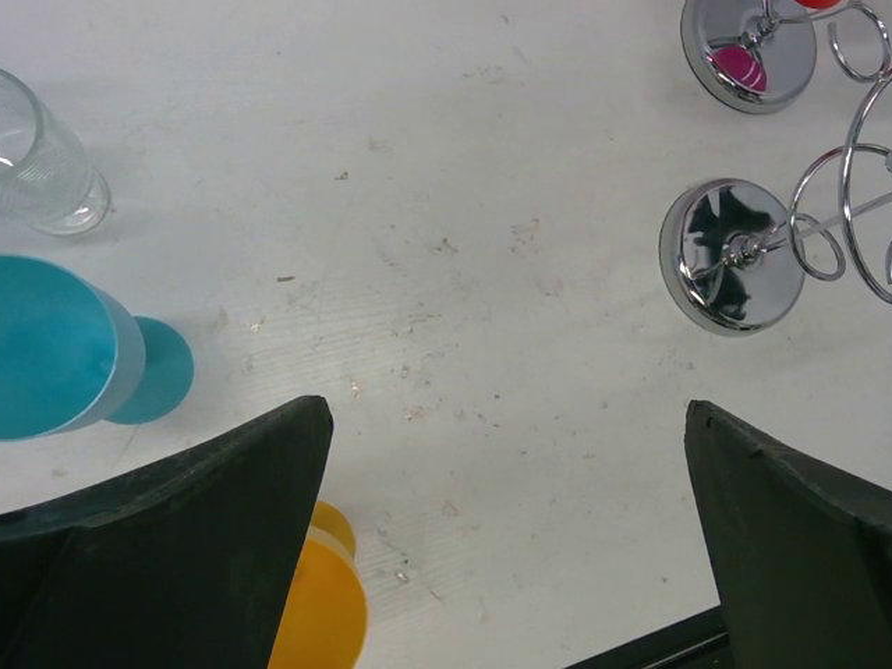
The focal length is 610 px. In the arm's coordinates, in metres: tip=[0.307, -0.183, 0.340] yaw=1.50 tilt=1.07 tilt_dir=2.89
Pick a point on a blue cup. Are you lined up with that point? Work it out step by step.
Blue cup: pixel (55, 365)
Where the gripper would land if lowered straight down: (388, 426)
Error right in the image ≈ -0.188 m
Error up in the image ≈ 0.030 m
Image right, in the arm's axes = (cos(yaw), sin(yaw)) = (cos(1.50), sin(1.50)) = (0.071, 0.997)
Image up, in the arm's axes = (-sin(yaw), cos(yaw)) = (-0.997, 0.071)
Move = error right × image right + error up × image up = -0.188 × (0.071, 0.997) + 0.030 × (-0.997, 0.071) = (-0.043, -0.185) m
Target = tip + move = (0.307, -0.183) + (-0.043, -0.185) = (0.264, -0.368) m
Length of the move = √((-0.043)² + (-0.185)²) = 0.190 m
Lined up (within 0.02 m)? 0.190 ≥ 0.02, so no
